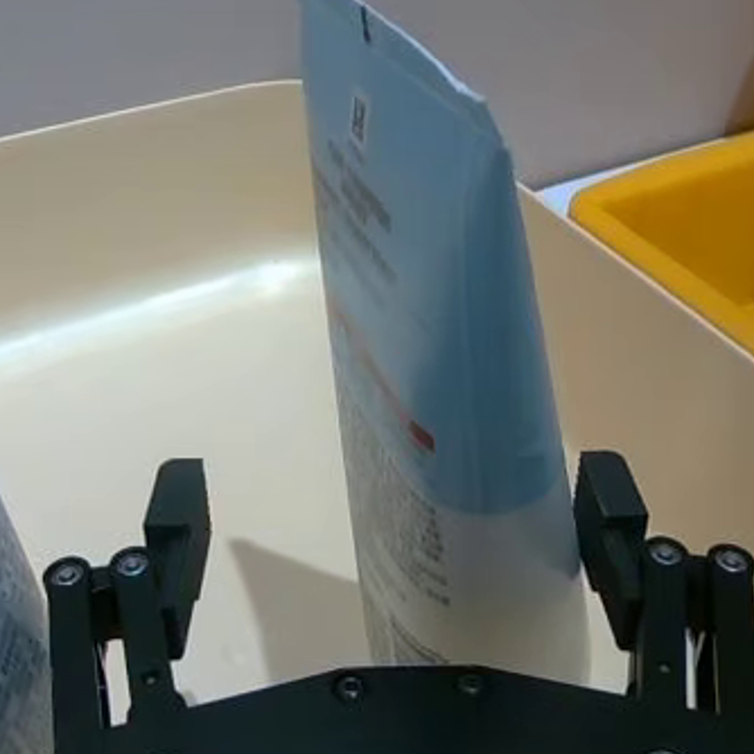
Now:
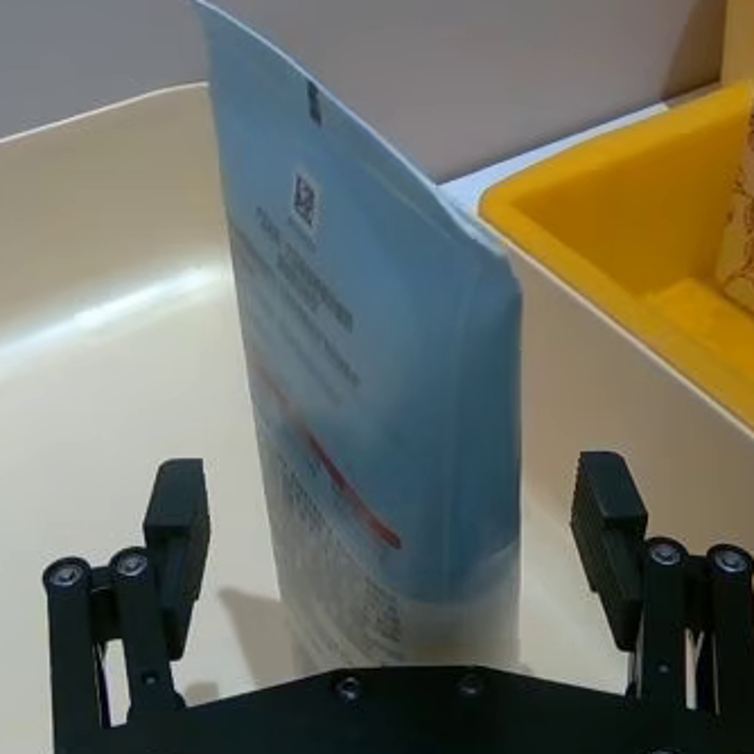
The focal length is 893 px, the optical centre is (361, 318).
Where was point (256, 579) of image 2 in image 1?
[330, 556]
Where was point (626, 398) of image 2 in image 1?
[718, 394]
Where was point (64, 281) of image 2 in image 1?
[145, 262]
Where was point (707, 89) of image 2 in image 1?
out of view
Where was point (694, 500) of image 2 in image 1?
out of view
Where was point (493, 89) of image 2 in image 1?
[564, 111]
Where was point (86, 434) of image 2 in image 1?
[162, 409]
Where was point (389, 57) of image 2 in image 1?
[471, 71]
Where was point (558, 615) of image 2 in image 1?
hidden
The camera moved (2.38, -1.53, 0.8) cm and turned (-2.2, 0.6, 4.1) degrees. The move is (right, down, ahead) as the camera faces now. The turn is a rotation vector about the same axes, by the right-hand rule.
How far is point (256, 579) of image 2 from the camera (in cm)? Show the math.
Same point in image 1: (330, 556)
Lens distortion: small
Without the rotation = (330, 556) rotated by (2.2, -0.6, -4.1) degrees = (337, 522)
Disparity in x = 337 - 256 = 81 px
Pixels from centre = 337 - 361 = -24 px
Depth = (focal length × move right - pixels from centre × move ahead) / disparity = (893 × 2.38 - (-24) × 0.8) / 81 = (2125.34 - (-19.2)) / 81 = 2144.54 / 81 = 26.5 cm
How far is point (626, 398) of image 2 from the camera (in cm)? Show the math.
Same point in image 1: (718, 394)
Lens distortion: small
Without the rotation = (718, 394) rotated by (2.2, -0.6, -4.1) degrees = (710, 334)
Disparity in x = 710 - 626 = 84 px
Pixels from centre = 710 - 361 = 349 px
Depth = (focal length × move right - pixels from centre × move ahead) / disparity = (893 × 2.38 - 349 × 0.8) / 84 = (2125.34 - 279.2) / 84 = 1846.14 / 84 = 22.0 cm
